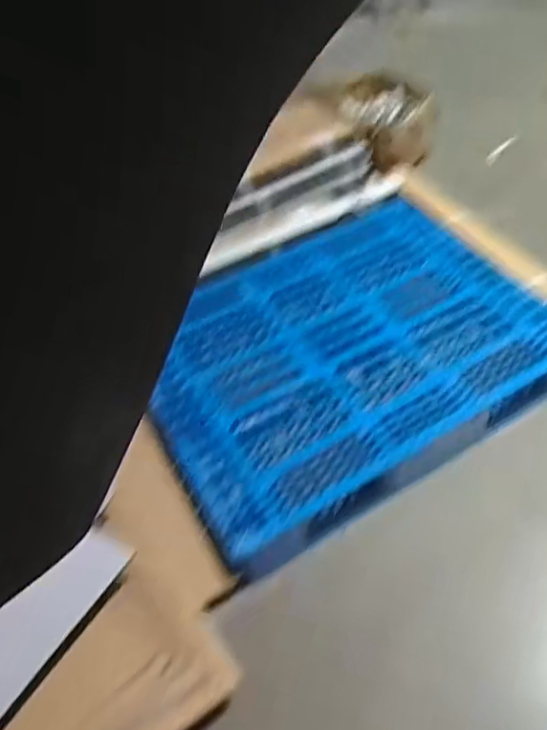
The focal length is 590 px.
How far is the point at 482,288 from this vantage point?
169.5 cm

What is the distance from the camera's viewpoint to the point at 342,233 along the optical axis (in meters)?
1.910

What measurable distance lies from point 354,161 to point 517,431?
3.724 ft

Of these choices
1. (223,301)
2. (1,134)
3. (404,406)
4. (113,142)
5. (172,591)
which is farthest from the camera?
(223,301)

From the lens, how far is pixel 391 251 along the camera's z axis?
1.841m

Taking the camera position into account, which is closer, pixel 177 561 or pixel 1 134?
pixel 1 134

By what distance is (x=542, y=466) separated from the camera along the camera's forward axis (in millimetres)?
1576

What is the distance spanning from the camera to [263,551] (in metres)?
1.299

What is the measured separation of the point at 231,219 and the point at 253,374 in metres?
0.592

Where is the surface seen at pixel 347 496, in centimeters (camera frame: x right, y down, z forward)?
(18.6, 31.6, 139.9)

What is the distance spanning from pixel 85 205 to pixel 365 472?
3.960 ft

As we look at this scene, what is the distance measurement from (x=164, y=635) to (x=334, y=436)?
590mm

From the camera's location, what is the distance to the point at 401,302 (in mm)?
1706

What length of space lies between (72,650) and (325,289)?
1116 mm

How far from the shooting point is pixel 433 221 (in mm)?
1933

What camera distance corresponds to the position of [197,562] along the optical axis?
1325 mm

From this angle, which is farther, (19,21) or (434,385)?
(434,385)

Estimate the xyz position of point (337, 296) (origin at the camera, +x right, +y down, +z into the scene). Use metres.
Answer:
(0.201, -0.204, 1.748)

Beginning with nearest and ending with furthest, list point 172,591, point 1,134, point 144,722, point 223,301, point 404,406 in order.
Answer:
point 1,134 → point 144,722 → point 172,591 → point 404,406 → point 223,301

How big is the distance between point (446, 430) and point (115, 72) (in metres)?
1.317

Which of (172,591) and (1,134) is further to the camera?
(172,591)

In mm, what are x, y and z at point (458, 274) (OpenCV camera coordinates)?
(577, -279, 1750)

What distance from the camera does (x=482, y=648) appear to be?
1583 mm
